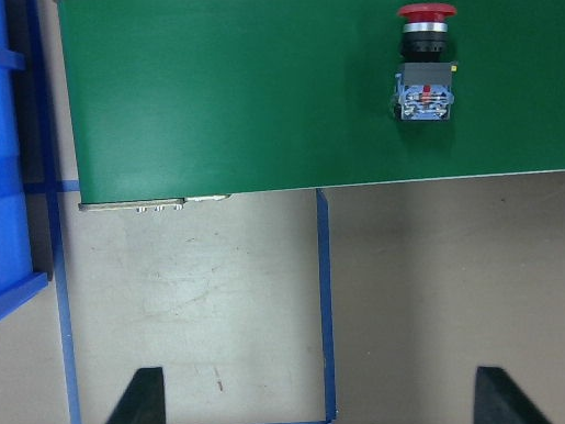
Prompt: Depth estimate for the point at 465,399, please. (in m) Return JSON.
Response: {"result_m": 0.494}

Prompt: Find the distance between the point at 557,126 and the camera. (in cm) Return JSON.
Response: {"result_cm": 37.9}

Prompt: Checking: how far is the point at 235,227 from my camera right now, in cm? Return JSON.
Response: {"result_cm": 46.5}

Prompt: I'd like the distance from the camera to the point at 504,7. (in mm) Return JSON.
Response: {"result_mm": 370}

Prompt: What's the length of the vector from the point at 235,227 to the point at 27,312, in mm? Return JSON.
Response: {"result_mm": 210}

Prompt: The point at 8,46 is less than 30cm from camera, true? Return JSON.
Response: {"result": false}

